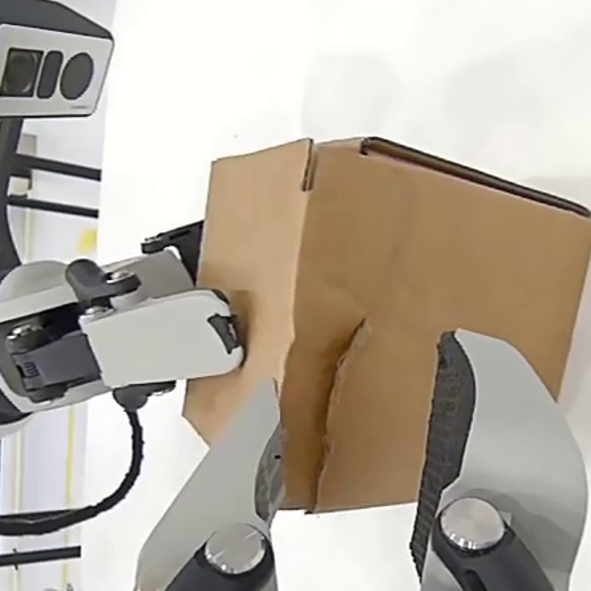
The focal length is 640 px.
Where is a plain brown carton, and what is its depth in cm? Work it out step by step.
Position in the image: (345, 254)
Edges: (364, 506), (409, 149)
Apparent size = √((409 - 364)² + (506 - 149)²) = 360 px
Actual size ≈ 8.6 cm
Depth = focal length · actual size / apparent size = 640 · 8.6 / 360 = 15.3 cm
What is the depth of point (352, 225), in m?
0.140
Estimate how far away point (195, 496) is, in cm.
9.8
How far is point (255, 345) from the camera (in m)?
0.158
